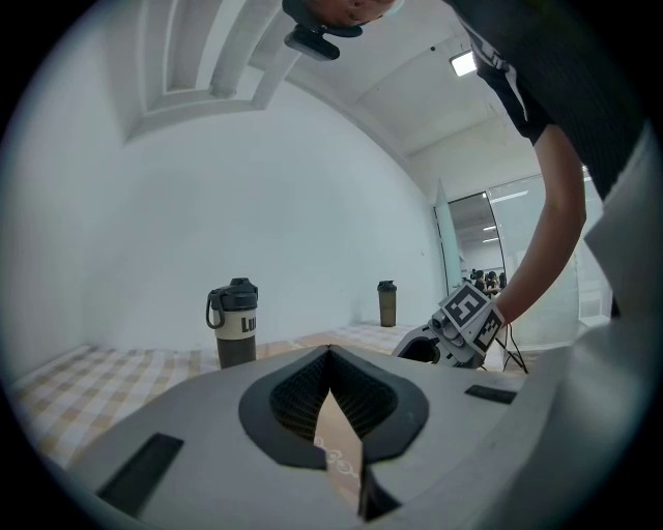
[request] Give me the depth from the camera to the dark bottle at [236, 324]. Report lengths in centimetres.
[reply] roughly 23.7 centimetres
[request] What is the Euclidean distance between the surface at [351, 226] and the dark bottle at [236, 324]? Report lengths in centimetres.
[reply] roughly 78.6 centimetres
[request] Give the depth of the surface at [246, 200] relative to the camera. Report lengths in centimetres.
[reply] roughly 52.9 centimetres
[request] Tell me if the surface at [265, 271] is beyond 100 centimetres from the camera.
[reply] no
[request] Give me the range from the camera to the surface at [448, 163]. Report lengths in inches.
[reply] roughly 79.4 inches
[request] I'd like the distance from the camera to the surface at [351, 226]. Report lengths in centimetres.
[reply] roughly 89.4 centimetres
